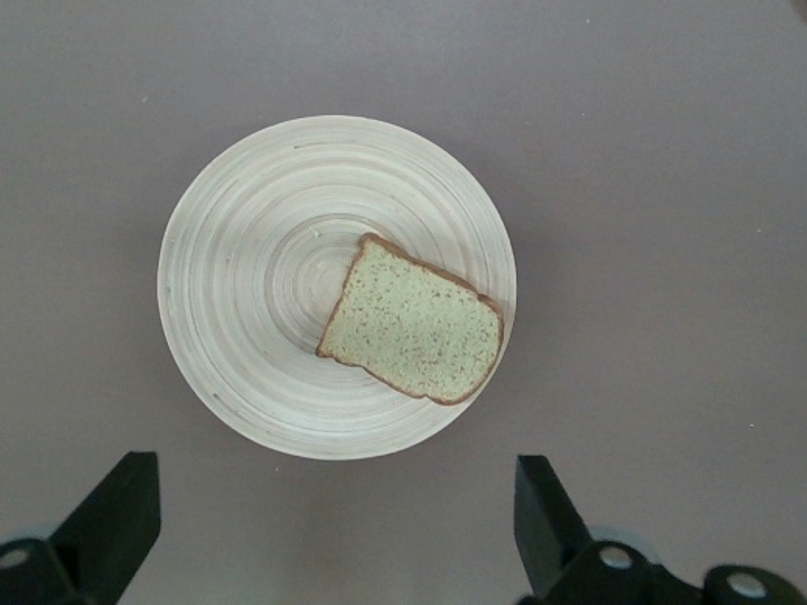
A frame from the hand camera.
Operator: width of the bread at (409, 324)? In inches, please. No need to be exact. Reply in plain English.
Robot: Roughly 6 inches.
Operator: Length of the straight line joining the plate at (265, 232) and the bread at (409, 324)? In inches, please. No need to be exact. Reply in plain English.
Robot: About 6 inches, straight-line.
